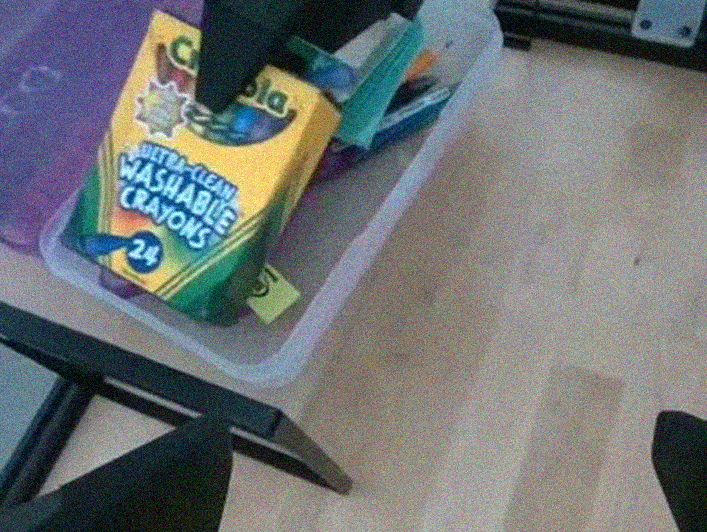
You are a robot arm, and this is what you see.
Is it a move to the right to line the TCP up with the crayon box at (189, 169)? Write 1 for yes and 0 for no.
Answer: 0
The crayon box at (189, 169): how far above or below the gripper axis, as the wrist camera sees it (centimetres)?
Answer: Up by 3.7 cm
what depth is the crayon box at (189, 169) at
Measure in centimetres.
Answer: About 23.4 cm
